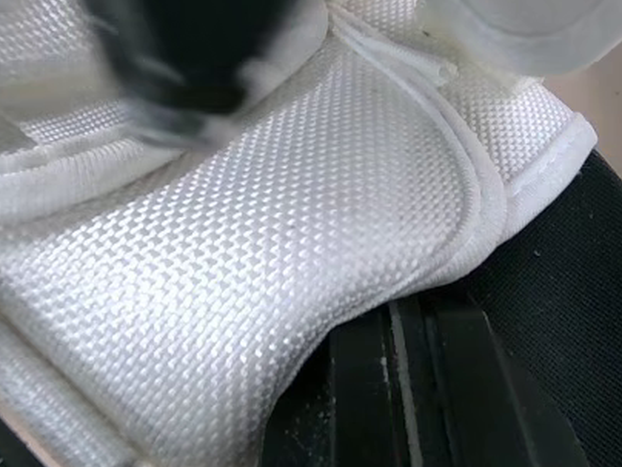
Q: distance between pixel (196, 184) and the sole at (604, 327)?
6.7 cm
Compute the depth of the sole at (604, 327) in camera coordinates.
9.3 cm
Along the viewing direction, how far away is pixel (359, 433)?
5.7 cm
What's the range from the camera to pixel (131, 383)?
7.0 cm
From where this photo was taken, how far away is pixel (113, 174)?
7.7 cm
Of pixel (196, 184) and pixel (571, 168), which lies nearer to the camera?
pixel (196, 184)
